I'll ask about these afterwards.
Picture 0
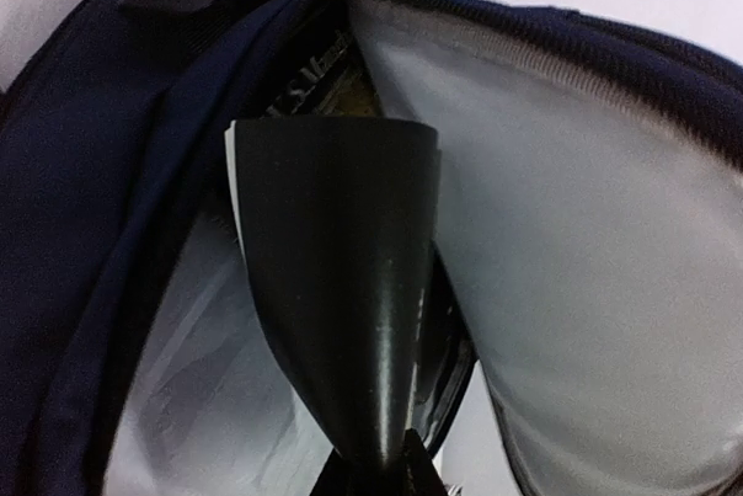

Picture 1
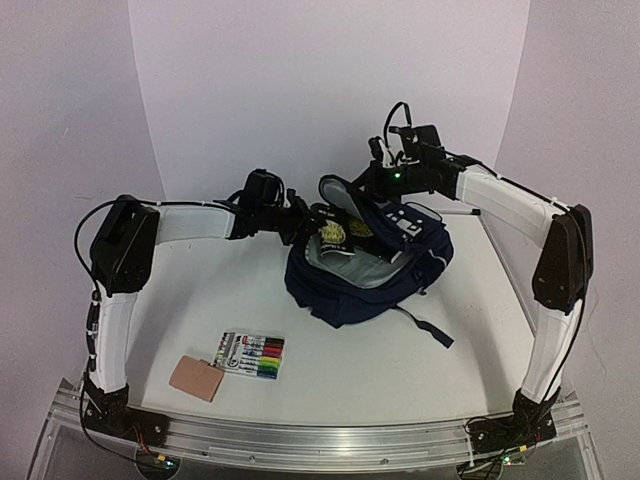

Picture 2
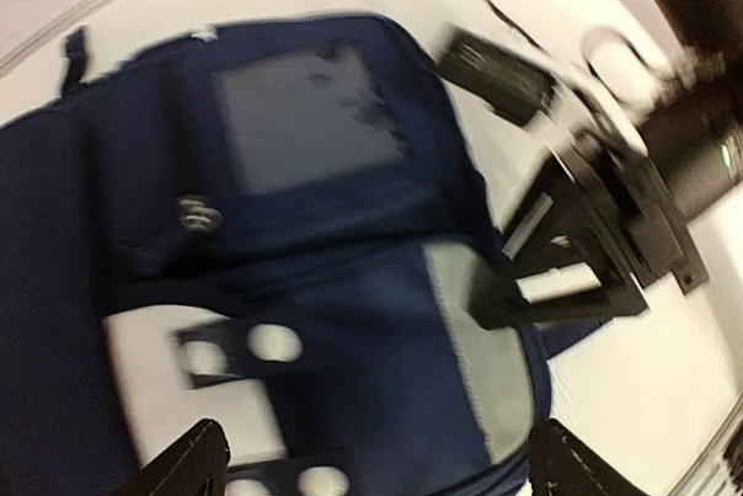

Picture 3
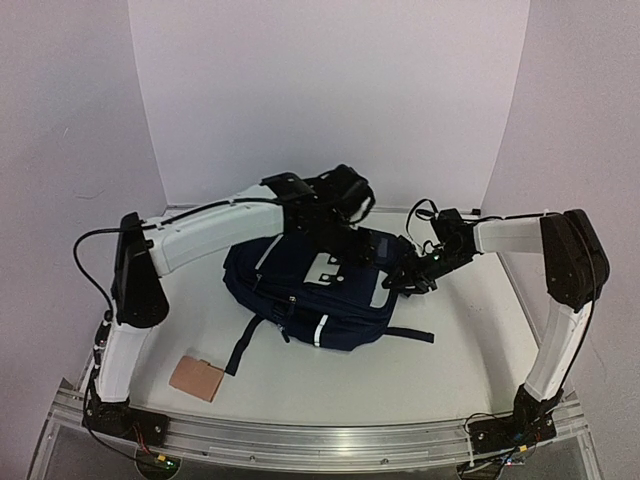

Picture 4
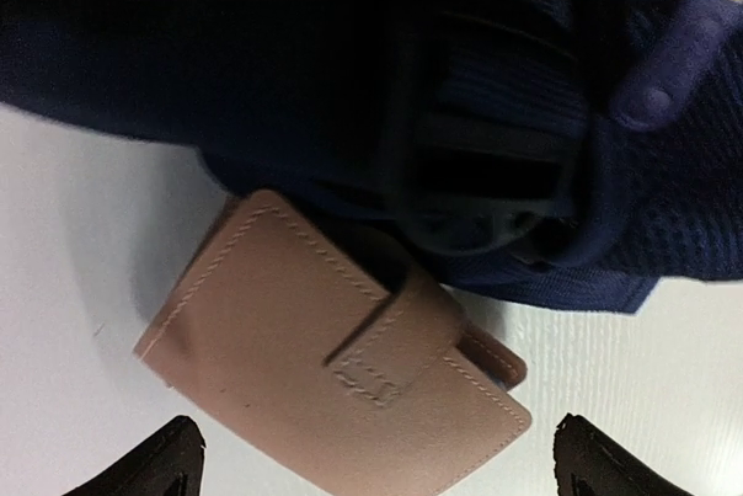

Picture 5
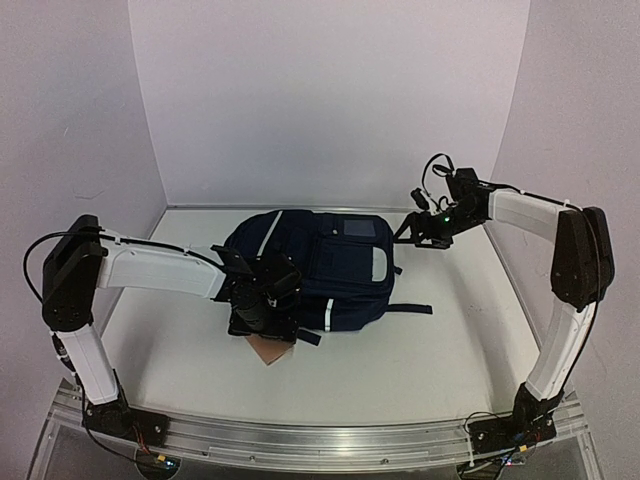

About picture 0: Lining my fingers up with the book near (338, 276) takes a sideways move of 9 mm left.
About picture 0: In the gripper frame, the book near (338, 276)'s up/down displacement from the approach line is 44 mm up.
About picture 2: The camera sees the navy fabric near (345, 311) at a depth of 182 mm.
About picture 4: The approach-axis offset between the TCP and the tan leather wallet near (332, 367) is 17 mm.
